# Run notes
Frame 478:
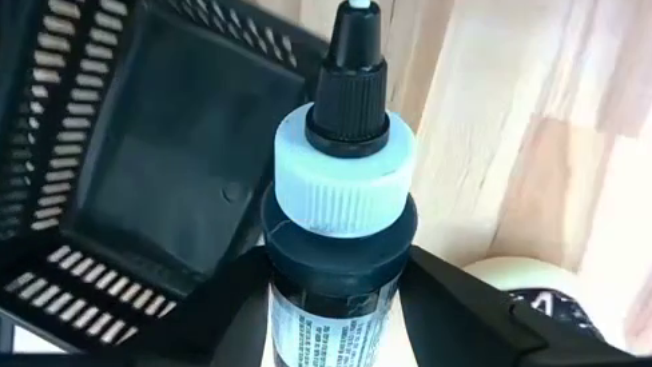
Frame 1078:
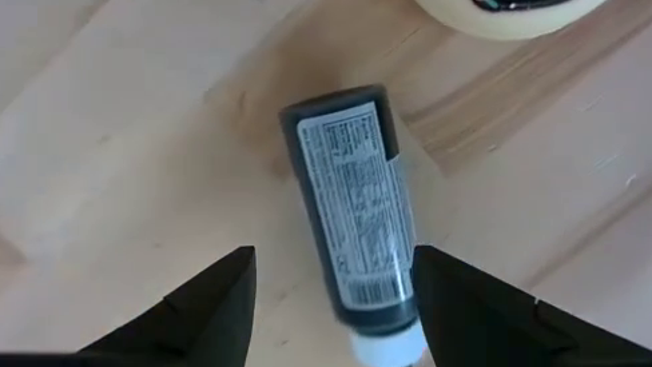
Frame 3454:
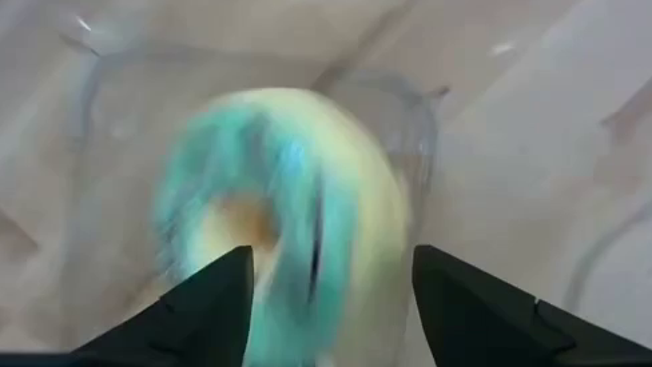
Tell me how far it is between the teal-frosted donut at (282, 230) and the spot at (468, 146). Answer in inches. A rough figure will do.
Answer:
3
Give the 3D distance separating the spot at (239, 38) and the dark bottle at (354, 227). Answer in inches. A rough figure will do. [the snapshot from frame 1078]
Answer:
3
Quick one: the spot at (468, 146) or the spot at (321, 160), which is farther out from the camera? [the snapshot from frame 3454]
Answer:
spot at (468, 146)
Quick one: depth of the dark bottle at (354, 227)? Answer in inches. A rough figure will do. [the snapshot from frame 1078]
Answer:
5
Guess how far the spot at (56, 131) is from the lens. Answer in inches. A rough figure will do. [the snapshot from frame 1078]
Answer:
6
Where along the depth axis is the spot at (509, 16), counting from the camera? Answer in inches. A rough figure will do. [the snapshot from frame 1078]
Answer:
5
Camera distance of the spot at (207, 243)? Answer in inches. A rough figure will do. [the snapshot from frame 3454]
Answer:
6
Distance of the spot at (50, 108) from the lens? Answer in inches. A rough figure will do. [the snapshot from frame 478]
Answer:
7
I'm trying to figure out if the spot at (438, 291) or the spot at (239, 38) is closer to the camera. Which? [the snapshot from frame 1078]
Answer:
spot at (438, 291)
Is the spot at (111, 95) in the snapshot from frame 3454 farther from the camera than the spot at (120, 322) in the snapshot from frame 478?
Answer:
No.
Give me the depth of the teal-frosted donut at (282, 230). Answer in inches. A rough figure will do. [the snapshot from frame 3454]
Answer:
6
